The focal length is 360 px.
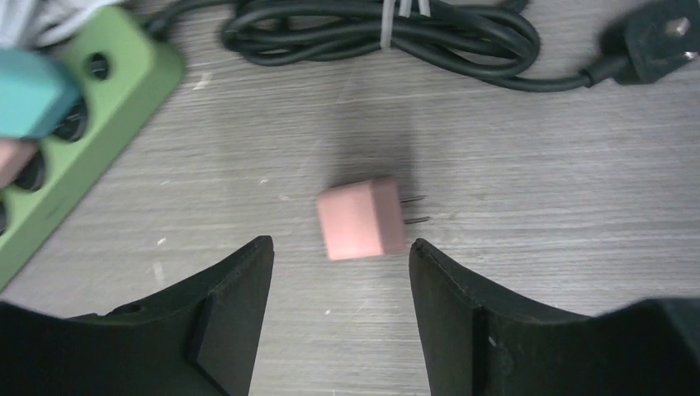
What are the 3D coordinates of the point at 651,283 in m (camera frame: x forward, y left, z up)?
(0.207, -0.180, -0.048)

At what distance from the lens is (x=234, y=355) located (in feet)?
0.328

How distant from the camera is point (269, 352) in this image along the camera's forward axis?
249mm

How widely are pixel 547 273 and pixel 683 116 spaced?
109 millimetres

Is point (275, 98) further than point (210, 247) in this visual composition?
No

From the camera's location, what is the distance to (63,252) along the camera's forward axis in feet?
0.843

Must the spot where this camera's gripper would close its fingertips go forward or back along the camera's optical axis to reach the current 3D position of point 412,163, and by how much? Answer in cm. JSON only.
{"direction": "forward", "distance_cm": 6.3}

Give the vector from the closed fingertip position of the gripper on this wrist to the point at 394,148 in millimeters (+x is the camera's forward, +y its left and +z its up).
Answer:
(63, -32, 50)

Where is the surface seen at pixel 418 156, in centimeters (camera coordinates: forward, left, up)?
(21.1, -4.3, 2.7)

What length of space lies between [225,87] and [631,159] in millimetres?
239

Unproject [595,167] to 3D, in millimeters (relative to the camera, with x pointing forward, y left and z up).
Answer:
(200, -141, 20)

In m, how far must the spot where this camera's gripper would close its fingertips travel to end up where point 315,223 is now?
0.080

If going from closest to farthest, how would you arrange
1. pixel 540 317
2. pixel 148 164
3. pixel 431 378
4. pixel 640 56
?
pixel 540 317 < pixel 431 378 < pixel 640 56 < pixel 148 164

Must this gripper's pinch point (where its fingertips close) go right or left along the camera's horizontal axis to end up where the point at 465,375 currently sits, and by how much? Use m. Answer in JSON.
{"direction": "right", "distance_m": 0.030}

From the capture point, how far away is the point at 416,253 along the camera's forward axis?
13.3cm

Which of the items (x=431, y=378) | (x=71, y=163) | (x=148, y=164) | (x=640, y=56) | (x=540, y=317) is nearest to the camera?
(x=540, y=317)

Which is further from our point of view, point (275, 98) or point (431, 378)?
point (275, 98)

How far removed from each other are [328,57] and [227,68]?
66 millimetres

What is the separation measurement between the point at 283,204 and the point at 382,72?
0.328 ft

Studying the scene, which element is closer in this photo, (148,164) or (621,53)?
(621,53)

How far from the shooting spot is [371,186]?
0.192 meters

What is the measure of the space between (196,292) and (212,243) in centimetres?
16.2

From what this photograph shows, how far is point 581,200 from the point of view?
0.204m

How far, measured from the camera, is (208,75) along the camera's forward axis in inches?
8.61

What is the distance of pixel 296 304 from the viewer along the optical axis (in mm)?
239

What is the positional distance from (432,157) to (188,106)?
0.155 m

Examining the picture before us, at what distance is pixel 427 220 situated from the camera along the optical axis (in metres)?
0.217
